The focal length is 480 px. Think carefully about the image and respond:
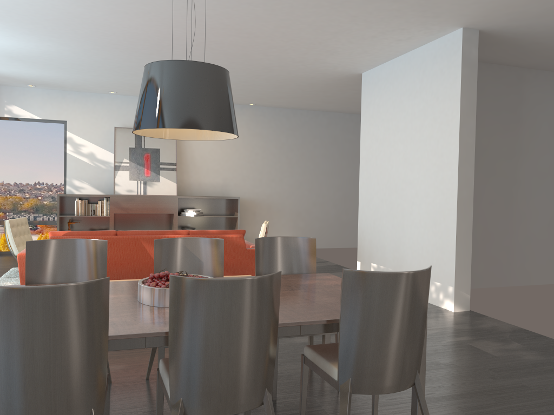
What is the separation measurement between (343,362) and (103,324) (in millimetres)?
1071

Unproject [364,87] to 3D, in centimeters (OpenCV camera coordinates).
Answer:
(134, -177, 730)

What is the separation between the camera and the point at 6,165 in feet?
29.6

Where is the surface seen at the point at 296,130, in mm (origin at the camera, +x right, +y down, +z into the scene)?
(444, -1640, 10789)

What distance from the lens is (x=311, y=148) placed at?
10917 millimetres

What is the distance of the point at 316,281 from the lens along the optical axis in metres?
3.18

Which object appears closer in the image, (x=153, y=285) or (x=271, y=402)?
(x=271, y=402)

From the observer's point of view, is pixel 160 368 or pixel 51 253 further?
pixel 51 253

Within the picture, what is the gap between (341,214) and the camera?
11209mm

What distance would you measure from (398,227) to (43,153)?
22.5ft

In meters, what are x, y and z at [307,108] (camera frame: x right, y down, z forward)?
(0.66, -2.10, 10.60)

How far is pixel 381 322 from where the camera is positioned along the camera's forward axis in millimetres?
2130

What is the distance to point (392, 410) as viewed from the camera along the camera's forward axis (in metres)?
2.89

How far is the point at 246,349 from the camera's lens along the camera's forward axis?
1939 millimetres

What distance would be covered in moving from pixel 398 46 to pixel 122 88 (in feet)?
17.3

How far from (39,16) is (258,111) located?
572 centimetres

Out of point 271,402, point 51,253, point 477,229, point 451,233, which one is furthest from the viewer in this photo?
point 477,229

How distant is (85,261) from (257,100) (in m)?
7.19

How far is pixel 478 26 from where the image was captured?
205 inches

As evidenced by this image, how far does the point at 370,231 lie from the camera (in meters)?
7.10

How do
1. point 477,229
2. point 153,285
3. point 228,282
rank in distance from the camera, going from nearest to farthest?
1. point 228,282
2. point 153,285
3. point 477,229

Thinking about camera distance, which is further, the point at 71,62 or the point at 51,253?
the point at 71,62

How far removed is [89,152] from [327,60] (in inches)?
206
